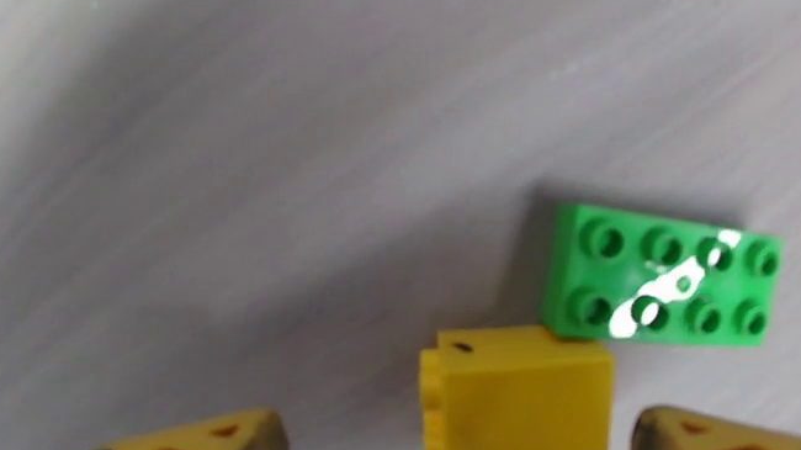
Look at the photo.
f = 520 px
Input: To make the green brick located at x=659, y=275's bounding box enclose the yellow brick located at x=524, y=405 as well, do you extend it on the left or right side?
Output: left
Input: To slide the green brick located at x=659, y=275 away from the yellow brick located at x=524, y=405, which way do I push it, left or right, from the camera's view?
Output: right
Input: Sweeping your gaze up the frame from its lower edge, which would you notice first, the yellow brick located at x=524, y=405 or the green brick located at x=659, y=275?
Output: the yellow brick
